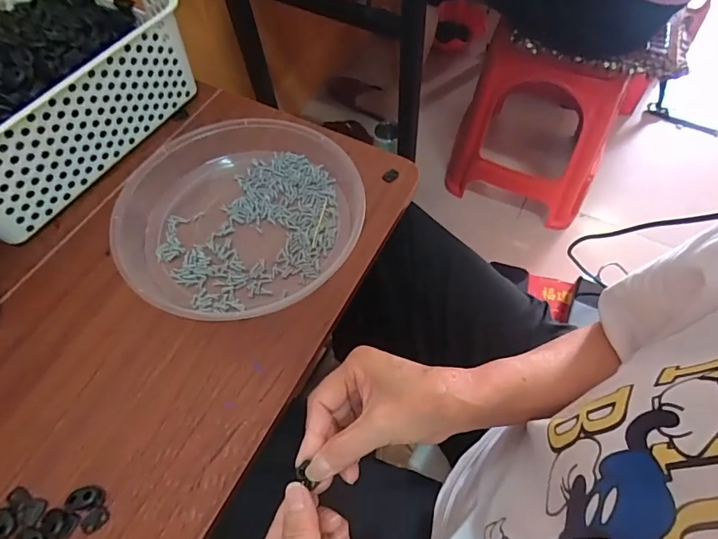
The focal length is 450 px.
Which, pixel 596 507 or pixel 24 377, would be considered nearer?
pixel 596 507

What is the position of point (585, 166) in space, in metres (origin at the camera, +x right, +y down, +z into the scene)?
(0.511, -0.232, 0.966)

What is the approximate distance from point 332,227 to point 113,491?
289 mm

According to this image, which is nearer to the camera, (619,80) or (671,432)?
(671,432)

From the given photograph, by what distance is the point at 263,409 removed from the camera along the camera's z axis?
0.395 meters

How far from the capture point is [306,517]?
279mm

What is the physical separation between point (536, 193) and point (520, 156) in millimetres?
237

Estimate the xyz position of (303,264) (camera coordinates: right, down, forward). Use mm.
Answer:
(-54, -5, 456)

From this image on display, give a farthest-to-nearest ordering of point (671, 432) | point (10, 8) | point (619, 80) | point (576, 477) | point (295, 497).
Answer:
point (619, 80), point (10, 8), point (295, 497), point (576, 477), point (671, 432)

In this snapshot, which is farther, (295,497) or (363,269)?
(363,269)

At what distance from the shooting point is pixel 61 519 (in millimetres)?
354

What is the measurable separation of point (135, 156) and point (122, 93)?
7.4 centimetres

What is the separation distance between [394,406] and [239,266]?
0.234 metres

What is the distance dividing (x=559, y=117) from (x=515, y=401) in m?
1.159

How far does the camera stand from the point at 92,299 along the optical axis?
17.53 inches

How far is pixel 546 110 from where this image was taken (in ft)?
4.050

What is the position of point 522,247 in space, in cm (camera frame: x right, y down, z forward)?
(44.5, -6.0, 117.7)

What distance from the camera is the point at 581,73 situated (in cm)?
77.9

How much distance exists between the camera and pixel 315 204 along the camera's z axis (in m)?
0.490

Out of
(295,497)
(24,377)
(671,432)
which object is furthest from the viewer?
(24,377)

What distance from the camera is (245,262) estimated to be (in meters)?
0.458

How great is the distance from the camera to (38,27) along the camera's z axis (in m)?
0.521

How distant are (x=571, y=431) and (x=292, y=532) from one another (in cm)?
17.8
